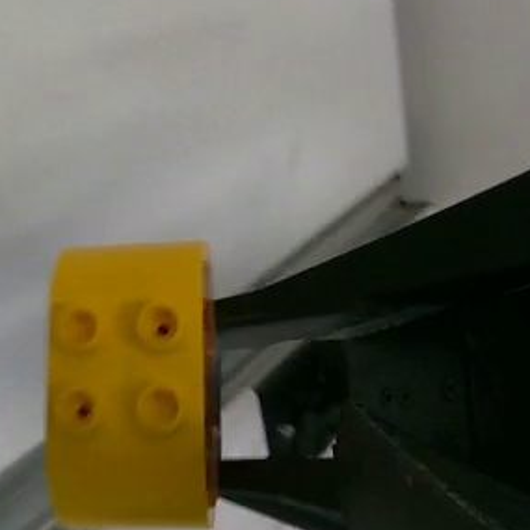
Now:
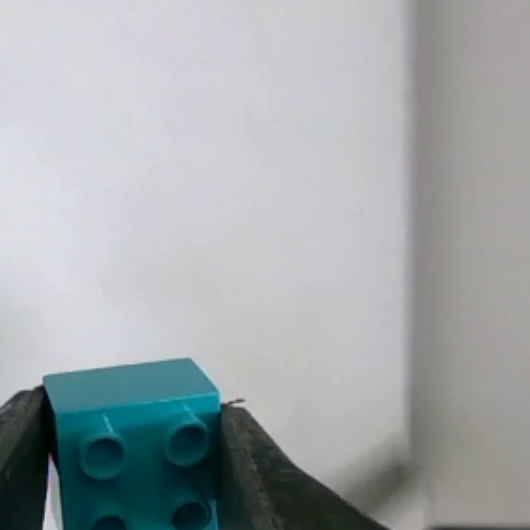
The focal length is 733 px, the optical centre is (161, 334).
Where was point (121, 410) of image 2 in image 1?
moved
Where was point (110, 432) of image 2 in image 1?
moved
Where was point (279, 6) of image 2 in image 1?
out of view
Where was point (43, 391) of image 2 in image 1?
on the gripper
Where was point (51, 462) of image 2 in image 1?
on the gripper
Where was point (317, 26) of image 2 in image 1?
out of view
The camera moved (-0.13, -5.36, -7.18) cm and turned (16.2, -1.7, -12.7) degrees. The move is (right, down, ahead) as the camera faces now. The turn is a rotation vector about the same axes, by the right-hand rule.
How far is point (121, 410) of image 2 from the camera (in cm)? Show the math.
Match in image 1: it moved, so can't triangulate
Estimated depth ≈ 12.9 cm
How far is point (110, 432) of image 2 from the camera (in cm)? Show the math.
Match in image 1: it moved, so can't triangulate
Estimated depth ≈ 12.6 cm
